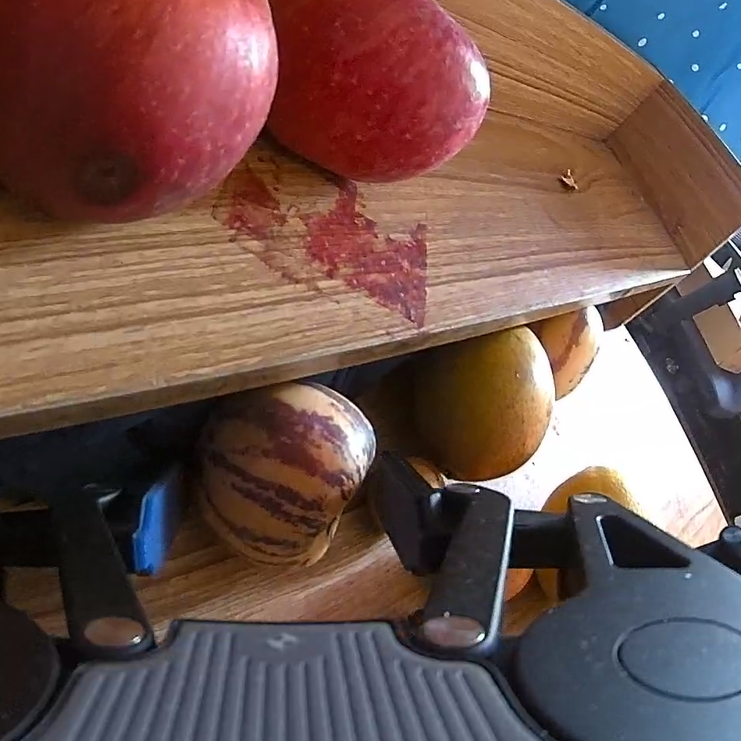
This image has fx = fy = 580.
The purple-striped melon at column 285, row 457 stays where it is. Does the red stain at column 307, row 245 need to move up or down in the image to get there?
Answer:
down
Looking at the gripper camera image, is the purple-striped melon narrower than 20 millimeters?
Answer:
no
If the red stain were slid to the large yellow-green fruit at column 484, row 393, which way would it move in the image, down or up?
Answer:
down
Can you tell me if the red stain is right or left of the large yellow-green fruit at column 484, row 393 in this shot?
Answer:
left
Going by the photo, to move the purple-striped melon to where the large yellow-green fruit at column 484, row 393 is, would you go right or left?
Answer:
right
